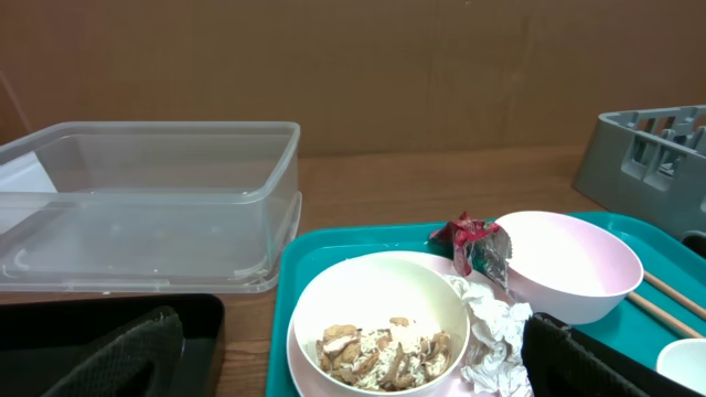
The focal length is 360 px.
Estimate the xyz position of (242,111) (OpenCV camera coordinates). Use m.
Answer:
(-0.181, -0.142, 0.580)

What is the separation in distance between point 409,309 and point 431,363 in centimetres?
5.6

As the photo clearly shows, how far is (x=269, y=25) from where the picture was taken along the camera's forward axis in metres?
0.518

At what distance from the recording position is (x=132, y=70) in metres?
0.532

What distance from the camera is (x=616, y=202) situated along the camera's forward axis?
455 millimetres

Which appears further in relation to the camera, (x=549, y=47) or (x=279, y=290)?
(x=549, y=47)

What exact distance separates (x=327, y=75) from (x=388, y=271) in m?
0.368

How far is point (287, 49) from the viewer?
0.536 m

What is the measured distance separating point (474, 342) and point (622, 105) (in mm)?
617

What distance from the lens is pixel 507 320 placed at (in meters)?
0.238

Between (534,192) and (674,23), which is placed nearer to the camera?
(534,192)

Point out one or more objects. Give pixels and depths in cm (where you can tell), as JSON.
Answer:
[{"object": "empty white bowl", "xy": [565, 265], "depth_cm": 35.5}, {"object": "red wrapper", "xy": [472, 239], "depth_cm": 28.7}, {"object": "crumpled tissue", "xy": [499, 330], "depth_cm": 23.3}, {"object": "clear tub", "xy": [153, 199]}]

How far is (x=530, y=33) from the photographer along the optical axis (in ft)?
1.828

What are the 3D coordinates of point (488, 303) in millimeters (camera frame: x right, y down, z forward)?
(92, 72, 246)

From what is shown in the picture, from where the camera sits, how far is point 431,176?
55.0 centimetres

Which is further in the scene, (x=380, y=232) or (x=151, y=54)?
(x=151, y=54)

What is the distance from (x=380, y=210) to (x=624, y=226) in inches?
11.31

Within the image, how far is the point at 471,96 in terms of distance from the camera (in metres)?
0.600
